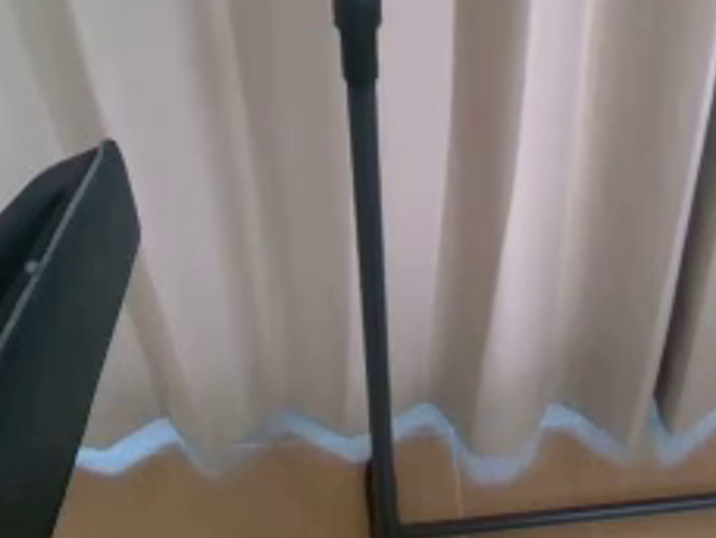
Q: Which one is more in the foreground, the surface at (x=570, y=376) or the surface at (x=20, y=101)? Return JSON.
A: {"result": "surface at (x=20, y=101)"}
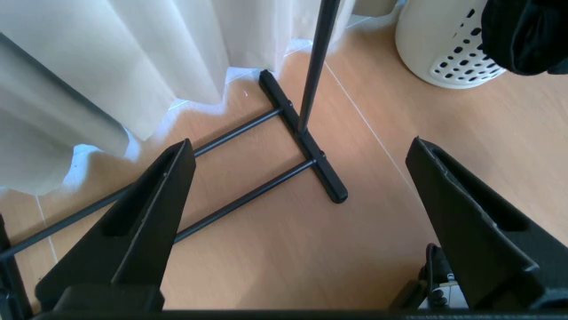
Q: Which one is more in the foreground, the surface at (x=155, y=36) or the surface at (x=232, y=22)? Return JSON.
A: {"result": "surface at (x=155, y=36)"}
